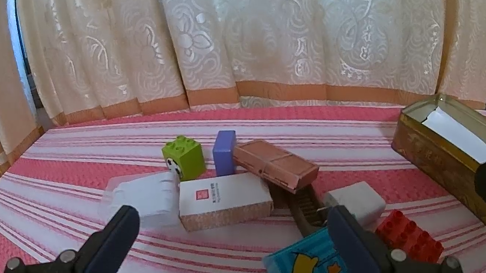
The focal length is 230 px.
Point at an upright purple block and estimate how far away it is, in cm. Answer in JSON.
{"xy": [224, 152], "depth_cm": 22.3}
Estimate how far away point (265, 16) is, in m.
0.306
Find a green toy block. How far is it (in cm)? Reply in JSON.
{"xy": [184, 157], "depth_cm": 22.5}
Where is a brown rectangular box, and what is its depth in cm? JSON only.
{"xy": [276, 168], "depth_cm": 18.6}
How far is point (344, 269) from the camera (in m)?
0.111
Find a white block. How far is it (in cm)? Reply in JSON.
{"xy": [358, 203], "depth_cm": 16.1}
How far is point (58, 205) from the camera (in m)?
0.217
